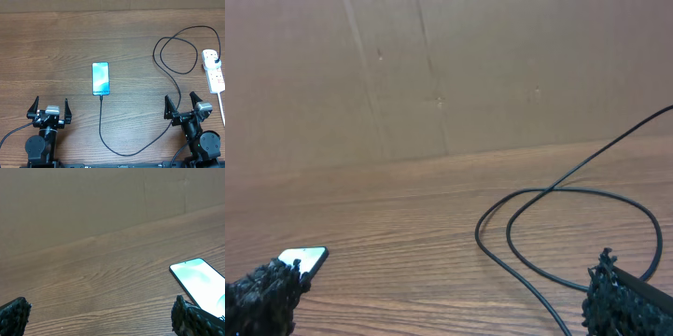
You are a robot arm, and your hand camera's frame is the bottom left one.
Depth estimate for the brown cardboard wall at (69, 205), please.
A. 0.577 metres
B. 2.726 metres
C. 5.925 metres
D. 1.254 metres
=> A. 0.577 metres
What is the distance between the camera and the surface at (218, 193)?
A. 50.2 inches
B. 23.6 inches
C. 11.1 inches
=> B. 23.6 inches
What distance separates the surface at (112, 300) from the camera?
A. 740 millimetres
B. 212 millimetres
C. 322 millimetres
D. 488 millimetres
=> C. 322 millimetres
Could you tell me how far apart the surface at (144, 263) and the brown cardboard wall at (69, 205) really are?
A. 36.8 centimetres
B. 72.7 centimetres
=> A. 36.8 centimetres
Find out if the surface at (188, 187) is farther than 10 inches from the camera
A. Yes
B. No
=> A. Yes
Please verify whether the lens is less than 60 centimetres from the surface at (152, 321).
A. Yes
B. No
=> A. Yes
